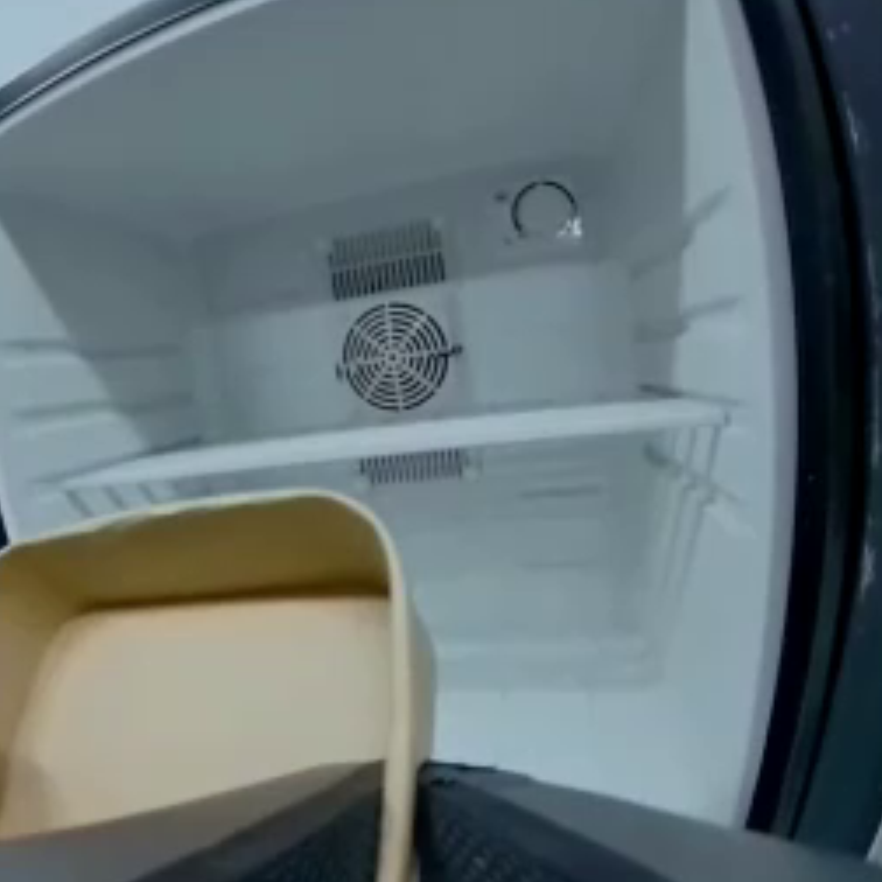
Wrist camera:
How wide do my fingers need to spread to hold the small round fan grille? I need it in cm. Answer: About 8.4 centimetres
